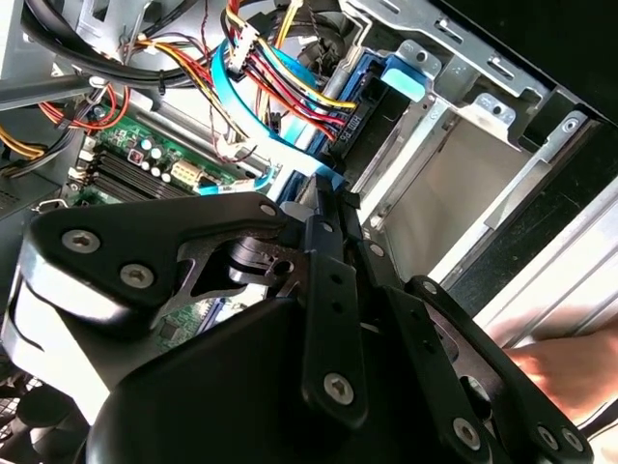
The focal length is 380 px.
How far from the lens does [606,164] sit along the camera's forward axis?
0.446 feet

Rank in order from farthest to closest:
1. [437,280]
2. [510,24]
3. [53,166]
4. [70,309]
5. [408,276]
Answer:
1. [53,166]
2. [408,276]
3. [437,280]
4. [510,24]
5. [70,309]

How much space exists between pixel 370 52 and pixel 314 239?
3.39 inches

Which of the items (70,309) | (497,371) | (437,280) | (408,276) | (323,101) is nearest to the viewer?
(70,309)

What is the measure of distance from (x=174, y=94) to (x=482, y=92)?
0.24 metres

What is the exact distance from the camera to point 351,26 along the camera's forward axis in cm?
23.8

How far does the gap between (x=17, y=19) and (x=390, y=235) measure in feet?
0.83

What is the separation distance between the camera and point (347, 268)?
9.9 centimetres

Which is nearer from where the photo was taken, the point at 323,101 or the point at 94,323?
the point at 94,323

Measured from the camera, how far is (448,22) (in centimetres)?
12.5

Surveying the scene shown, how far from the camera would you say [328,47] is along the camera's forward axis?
25.9 cm

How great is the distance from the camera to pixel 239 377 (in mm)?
66

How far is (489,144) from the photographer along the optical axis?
0.21 meters

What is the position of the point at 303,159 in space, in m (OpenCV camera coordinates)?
(-0.002, -0.028, 0.153)

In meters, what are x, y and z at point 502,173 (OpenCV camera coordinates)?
(0.095, -0.027, 0.185)

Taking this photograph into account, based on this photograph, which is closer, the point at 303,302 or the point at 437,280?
the point at 303,302

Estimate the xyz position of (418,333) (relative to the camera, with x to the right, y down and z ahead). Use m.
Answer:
(0.026, 0.024, 0.088)

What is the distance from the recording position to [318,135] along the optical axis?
0.533ft

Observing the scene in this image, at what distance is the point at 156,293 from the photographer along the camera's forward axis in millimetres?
70

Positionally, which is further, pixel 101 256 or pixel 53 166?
pixel 53 166

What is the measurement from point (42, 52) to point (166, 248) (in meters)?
0.21

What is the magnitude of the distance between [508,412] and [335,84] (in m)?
0.13

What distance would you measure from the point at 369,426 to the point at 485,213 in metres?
0.12
